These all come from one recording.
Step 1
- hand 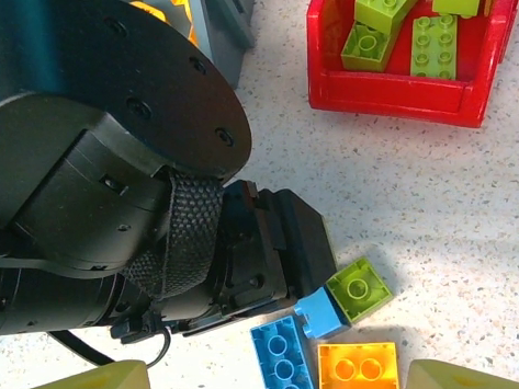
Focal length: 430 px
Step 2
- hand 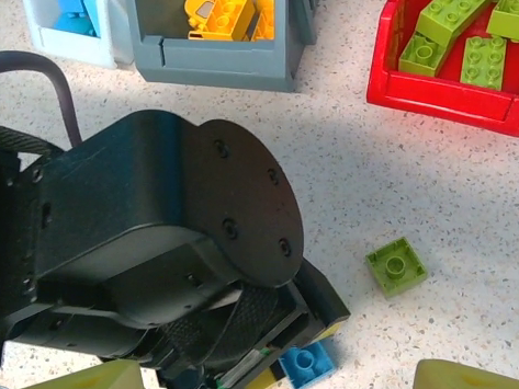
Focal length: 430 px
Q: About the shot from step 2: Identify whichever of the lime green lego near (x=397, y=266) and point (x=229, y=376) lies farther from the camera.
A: the lime green lego near (x=397, y=266)
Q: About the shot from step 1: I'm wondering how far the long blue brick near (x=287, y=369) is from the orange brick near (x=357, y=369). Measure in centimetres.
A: 4.5 cm
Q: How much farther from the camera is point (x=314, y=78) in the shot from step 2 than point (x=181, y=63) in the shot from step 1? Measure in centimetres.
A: 29.2 cm
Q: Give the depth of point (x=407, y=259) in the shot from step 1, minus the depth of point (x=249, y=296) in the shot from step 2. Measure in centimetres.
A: 16.0 cm
